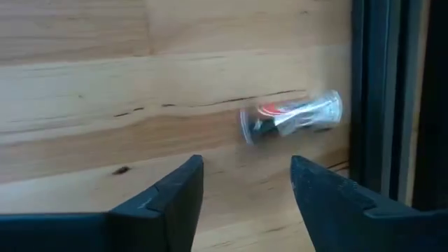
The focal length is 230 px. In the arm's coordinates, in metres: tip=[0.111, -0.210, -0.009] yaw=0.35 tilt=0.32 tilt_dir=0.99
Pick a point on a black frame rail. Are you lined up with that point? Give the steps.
Black frame rail: pixel (392, 98)
Spot straight below the gripper: (245, 159)
Error right in the image: about 0.075 m
Error up in the image: about 0.031 m
Image right, in the arm's axes = (cos(yaw), sin(yaw)) = (cos(0.35), sin(0.35)) = (0.939, 0.343)
Image up, in the arm's axes = (-sin(yaw), cos(yaw)) = (-0.343, 0.939)
Move = error right * image right + error up * image up = 0.075 * (0.939, 0.343) + 0.031 * (-0.343, 0.939) = (0.060, 0.055) m
New position = tip + move = (0.111, -0.210) + (0.060, 0.055) = (0.171, -0.155) m
Distance to move = sqrt(0.060^2 + 0.055^2) = 0.081 m
Lined up (within 0.02 m)? 0.081 >= 0.02, so no
